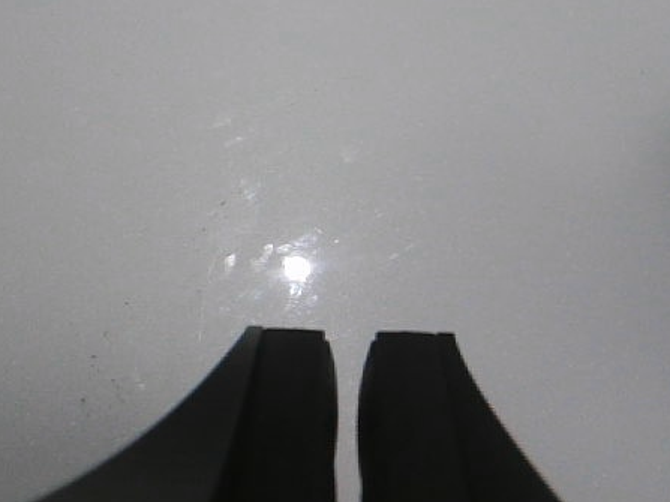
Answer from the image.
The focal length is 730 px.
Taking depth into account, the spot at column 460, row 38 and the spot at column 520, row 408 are 8.8 inches apart.
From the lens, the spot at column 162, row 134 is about 16.2 inches away.
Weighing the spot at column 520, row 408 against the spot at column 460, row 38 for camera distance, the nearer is the spot at column 520, row 408.
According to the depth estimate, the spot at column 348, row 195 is 15.0 inches from the camera.
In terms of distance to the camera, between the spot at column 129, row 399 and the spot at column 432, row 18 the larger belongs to the spot at column 432, row 18.
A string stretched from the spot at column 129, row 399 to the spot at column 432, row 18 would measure 10.9 inches.
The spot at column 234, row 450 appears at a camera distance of 3.3 inches.
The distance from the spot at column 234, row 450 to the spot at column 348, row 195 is 11.9 inches.
